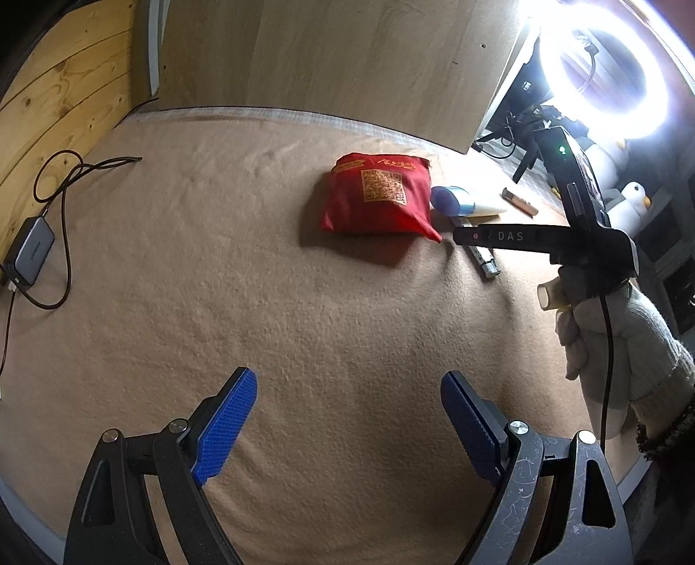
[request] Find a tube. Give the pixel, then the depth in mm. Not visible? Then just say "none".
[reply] (461, 204), 236 mm
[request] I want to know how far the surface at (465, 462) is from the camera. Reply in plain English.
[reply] Somewhere near 158 mm.
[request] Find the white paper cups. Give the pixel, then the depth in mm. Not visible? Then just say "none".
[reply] none
